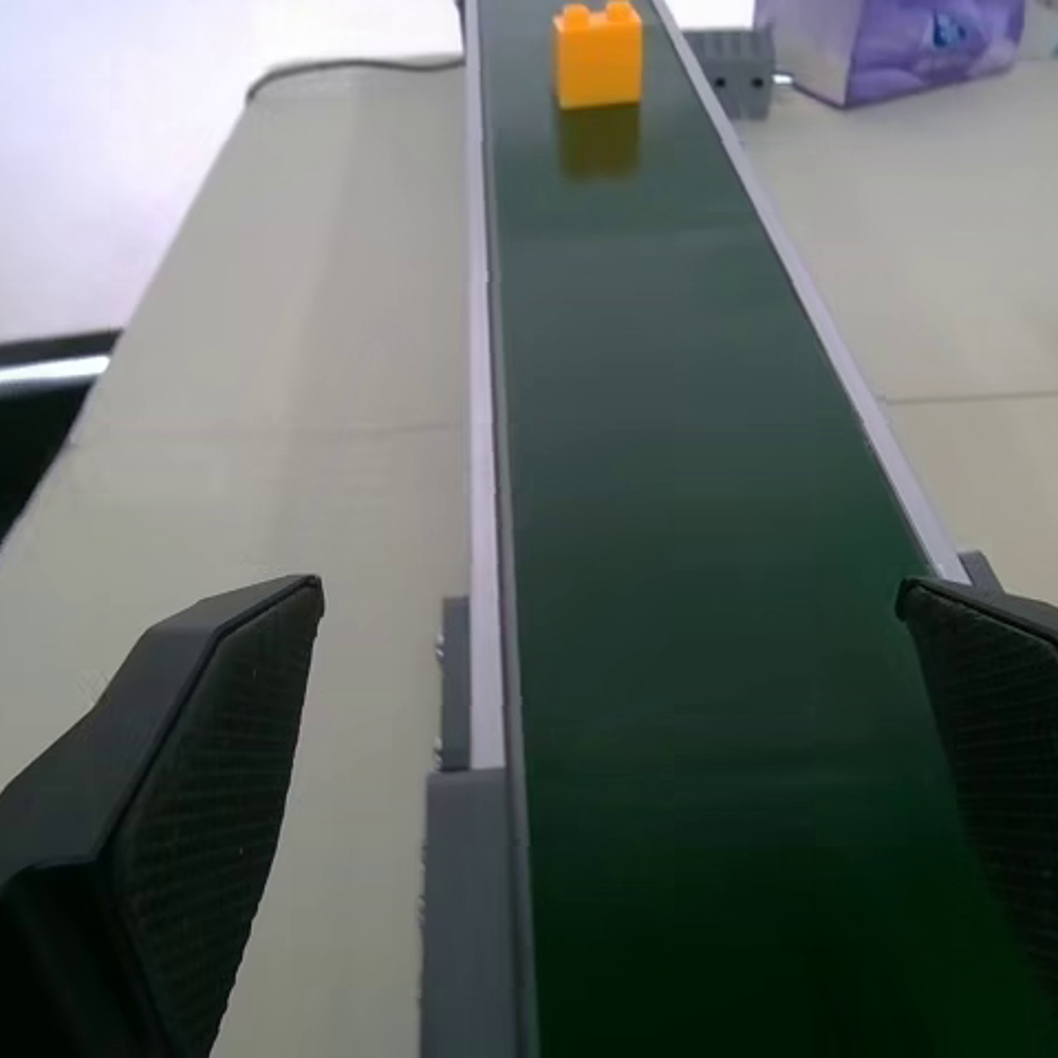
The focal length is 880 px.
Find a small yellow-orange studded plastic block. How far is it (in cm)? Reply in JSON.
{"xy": [594, 42], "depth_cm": 31.0}
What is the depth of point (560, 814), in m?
0.12
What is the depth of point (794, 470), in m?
0.18
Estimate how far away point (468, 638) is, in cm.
14.6
